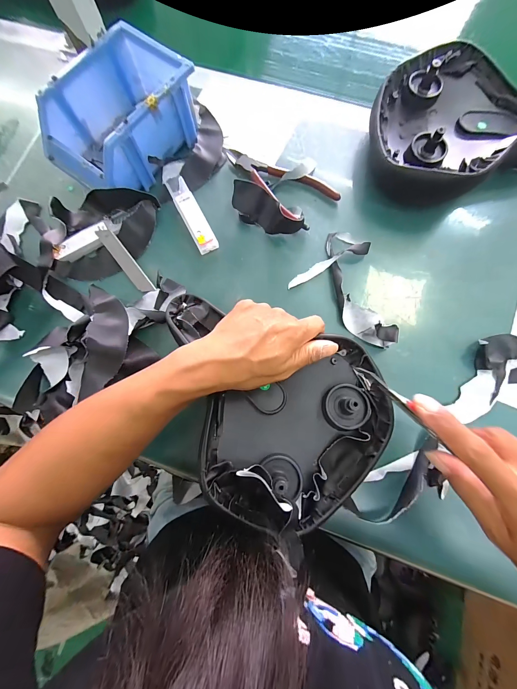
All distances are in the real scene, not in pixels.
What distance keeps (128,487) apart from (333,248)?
627 millimetres

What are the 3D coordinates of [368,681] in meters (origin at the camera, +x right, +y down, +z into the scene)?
(0.057, 0.176, 0.139)

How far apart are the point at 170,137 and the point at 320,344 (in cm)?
33.8

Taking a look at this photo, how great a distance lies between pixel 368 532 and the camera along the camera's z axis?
356 millimetres

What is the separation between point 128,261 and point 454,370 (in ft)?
1.328

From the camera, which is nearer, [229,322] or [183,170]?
[229,322]

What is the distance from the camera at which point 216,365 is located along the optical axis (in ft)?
0.679

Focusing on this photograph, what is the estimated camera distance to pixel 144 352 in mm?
309

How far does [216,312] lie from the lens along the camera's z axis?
281 millimetres

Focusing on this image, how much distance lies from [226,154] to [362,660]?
1.618ft

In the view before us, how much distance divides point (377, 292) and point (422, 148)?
16.7 cm

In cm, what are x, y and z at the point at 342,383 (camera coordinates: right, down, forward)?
(7.9, 3.7, 25.2)

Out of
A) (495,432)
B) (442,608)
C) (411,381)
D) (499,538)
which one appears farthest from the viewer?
(442,608)

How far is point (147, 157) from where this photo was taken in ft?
1.086

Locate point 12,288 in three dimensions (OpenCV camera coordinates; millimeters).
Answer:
(-300, -68, 325)

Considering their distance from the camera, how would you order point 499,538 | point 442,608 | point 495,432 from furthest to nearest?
point 442,608 > point 495,432 > point 499,538

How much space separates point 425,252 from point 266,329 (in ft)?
0.829

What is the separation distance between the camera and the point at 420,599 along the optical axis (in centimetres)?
75.3

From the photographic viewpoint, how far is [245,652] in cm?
12.8

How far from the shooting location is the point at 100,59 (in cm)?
32.9

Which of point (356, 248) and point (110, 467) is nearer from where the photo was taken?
point (110, 467)

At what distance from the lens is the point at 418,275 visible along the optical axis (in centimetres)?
32.7
